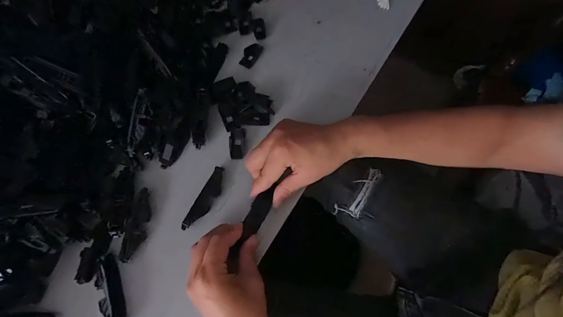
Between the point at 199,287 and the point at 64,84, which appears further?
the point at 64,84

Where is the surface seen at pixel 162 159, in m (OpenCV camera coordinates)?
(-0.146, 0.002, 0.352)

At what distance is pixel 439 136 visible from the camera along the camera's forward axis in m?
0.326

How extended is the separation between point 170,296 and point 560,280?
0.357 meters

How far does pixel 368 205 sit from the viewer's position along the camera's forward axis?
0.447 metres

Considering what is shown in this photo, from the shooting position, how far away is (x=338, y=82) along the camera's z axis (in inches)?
15.74

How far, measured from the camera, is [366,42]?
1.383 ft

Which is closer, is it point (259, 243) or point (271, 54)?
point (259, 243)

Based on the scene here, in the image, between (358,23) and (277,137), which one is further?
(358,23)

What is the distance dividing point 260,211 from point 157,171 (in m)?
0.139

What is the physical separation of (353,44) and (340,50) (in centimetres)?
2.4

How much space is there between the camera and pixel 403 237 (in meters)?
0.428

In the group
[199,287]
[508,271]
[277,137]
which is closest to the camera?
[199,287]

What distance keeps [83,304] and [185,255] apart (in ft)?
0.363

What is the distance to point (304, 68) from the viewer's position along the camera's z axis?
403 mm

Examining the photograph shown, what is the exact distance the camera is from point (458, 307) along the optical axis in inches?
13.15

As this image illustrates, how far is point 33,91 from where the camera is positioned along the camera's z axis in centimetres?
30.5

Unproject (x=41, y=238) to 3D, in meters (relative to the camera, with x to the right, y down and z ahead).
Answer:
(-0.249, 0.083, 0.295)

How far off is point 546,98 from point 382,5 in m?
0.452

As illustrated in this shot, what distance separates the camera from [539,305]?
22.4 centimetres

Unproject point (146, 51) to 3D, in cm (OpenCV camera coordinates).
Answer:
(-17.0, -13.5, 35.9)

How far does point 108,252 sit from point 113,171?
91 mm

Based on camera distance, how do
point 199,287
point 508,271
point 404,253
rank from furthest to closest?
1. point 404,253
2. point 508,271
3. point 199,287
